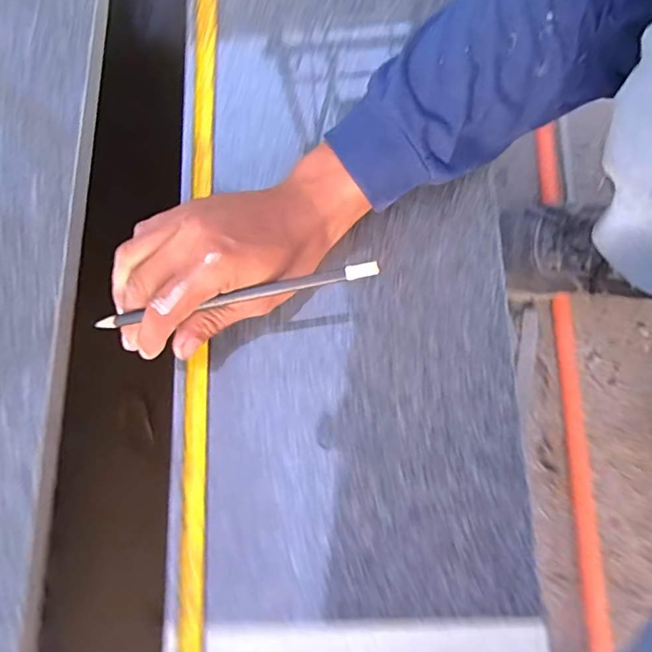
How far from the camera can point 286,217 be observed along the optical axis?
11.95 inches

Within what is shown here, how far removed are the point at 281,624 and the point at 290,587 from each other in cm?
2.0

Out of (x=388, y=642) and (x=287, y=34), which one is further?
(x=287, y=34)

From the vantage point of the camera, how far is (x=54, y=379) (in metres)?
0.324

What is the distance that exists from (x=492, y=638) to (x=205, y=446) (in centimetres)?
20.1

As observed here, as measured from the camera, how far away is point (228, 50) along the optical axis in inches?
15.00

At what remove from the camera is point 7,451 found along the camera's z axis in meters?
0.314

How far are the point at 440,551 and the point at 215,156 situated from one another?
30.5cm

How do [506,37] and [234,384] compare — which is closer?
[506,37]

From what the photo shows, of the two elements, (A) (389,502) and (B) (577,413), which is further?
(B) (577,413)

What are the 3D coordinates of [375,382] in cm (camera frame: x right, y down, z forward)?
(3.2, 3.6, 33.3)

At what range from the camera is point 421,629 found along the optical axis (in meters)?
0.301

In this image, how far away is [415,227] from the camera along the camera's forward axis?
1.153 feet

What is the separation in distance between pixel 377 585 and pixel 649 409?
449 mm

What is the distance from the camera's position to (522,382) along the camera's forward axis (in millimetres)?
602

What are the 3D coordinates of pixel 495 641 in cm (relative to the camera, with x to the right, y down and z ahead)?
(9.5, 17.8, 29.7)

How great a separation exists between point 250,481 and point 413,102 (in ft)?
0.808

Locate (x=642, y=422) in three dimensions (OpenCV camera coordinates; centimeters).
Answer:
(36.0, 10.9, 59.4)

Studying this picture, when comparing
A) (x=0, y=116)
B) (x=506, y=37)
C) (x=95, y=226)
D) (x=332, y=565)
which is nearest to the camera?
(x=506, y=37)

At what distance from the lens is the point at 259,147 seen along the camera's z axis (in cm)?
37.6

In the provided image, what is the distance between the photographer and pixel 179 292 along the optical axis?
0.904 feet

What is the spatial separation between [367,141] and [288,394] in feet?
0.541

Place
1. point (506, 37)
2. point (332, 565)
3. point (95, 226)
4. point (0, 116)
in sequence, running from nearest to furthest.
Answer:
point (506, 37) < point (332, 565) < point (0, 116) < point (95, 226)
